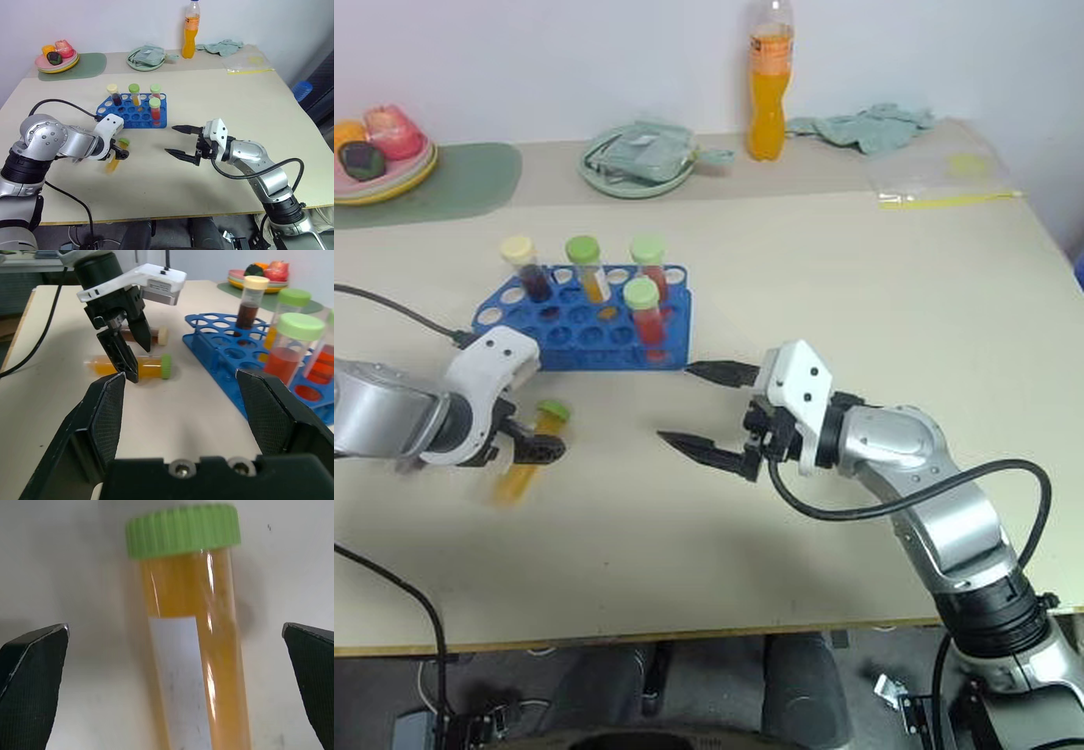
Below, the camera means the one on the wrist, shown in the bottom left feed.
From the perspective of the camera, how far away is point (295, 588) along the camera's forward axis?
0.383 feet

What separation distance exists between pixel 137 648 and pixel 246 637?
0.137ft

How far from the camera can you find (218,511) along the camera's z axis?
0.09 meters

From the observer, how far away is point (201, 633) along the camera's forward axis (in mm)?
97

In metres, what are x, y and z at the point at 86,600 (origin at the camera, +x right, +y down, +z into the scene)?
(-0.031, -0.009, 0.116)

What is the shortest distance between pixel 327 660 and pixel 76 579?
8.6 cm

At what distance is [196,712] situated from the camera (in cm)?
10.4

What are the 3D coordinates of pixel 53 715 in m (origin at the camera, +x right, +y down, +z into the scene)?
(-0.031, 0.025, 0.084)

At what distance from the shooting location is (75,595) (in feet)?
0.38

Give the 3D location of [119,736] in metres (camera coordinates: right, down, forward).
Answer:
(-0.019, 0.045, 0.128)

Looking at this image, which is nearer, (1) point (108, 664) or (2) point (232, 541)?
(2) point (232, 541)

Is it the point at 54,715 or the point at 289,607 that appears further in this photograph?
the point at 289,607

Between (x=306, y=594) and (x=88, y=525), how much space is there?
84 mm

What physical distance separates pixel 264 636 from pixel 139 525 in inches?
2.48

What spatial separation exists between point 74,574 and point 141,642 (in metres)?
0.04

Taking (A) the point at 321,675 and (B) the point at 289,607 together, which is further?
(B) the point at 289,607

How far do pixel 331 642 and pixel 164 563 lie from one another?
5.0cm

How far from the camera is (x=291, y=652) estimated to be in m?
0.10

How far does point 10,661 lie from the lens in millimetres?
67

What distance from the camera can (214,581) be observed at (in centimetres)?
9.6

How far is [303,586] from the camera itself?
117 mm
